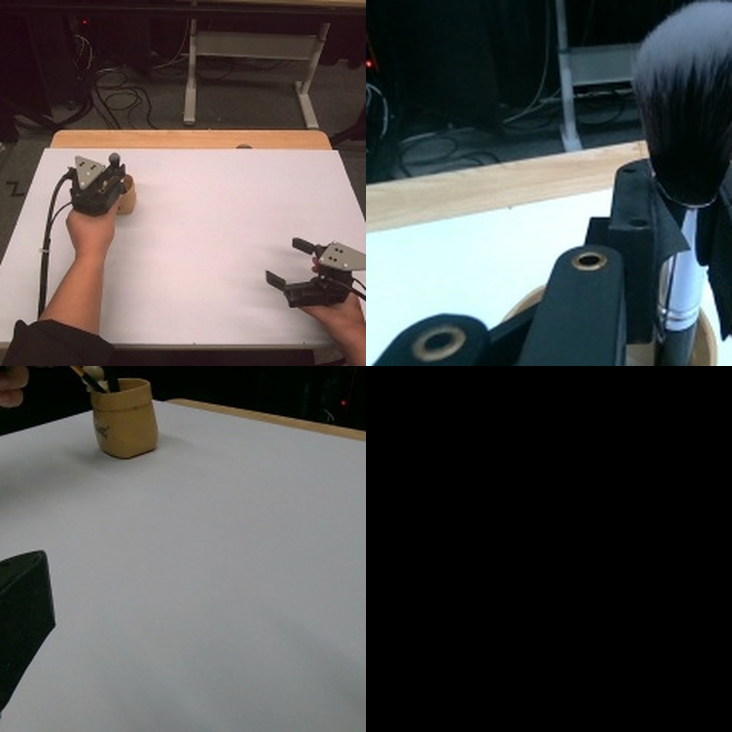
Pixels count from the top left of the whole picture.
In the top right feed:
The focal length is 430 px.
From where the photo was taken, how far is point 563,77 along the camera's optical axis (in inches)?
61.74

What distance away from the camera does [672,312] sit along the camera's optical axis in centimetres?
9.0

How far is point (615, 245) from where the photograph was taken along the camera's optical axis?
7.6 cm

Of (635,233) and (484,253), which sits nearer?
(635,233)

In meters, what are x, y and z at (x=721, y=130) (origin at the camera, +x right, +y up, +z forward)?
(0.032, 0.010, 0.075)

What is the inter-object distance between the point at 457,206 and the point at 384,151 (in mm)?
1517

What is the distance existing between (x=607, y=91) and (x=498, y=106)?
697 millimetres

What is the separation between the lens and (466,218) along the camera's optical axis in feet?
1.113

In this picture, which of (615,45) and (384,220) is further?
(615,45)

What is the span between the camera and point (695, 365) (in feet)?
0.458

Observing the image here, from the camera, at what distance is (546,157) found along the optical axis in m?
0.429

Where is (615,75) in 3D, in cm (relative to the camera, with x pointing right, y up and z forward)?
(26.2, 42.3, 164.5)

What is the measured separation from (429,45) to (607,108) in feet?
2.669

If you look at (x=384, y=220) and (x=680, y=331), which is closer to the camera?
(x=680, y=331)

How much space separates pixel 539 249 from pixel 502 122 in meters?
1.387

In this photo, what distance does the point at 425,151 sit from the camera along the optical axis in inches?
74.26

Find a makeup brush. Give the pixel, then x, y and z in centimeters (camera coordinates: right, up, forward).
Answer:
(703,96), at (2.8, 1.6, 7.2)

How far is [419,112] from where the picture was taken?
1932mm
